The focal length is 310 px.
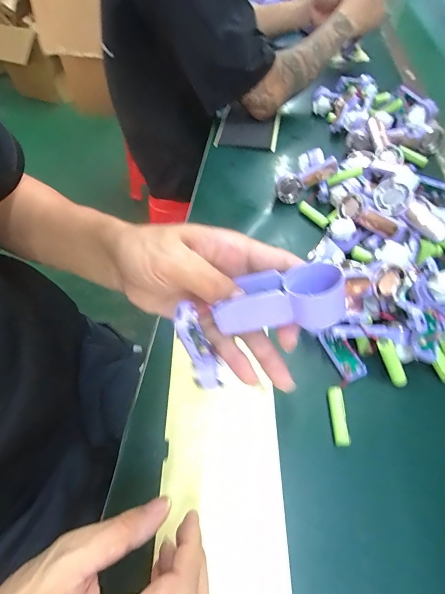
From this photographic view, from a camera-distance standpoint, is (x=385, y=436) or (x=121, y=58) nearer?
(x=385, y=436)

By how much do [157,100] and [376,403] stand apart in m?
0.720

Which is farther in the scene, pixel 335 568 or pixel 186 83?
pixel 186 83

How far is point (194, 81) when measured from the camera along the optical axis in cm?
59.5

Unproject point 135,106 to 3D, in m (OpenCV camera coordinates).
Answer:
(-0.202, -0.444, 0.720)

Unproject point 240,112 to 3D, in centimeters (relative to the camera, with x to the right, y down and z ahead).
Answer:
(3.6, -36.9, 61.9)

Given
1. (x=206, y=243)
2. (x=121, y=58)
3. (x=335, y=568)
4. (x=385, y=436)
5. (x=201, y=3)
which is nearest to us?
(x=206, y=243)

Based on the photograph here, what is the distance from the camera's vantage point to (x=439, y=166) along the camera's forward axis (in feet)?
1.666

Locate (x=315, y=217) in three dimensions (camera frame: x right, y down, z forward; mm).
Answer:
(137, -118, 455)

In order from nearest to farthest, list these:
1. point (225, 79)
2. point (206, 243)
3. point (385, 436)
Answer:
1. point (206, 243)
2. point (385, 436)
3. point (225, 79)

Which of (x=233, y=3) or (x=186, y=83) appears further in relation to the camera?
(x=186, y=83)

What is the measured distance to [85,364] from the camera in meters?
0.395

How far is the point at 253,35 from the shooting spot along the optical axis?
0.542 meters

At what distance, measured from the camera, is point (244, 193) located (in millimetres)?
538

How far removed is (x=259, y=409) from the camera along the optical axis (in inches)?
11.86

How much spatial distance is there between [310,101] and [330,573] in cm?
75.9

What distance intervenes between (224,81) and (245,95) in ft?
0.148

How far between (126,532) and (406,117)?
69.3 cm

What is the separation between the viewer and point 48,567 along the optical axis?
17.1 centimetres

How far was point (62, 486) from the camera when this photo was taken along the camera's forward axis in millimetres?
377

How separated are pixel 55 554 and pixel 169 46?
723mm

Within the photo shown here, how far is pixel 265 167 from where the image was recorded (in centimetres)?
54.7

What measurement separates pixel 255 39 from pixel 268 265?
1.761 feet
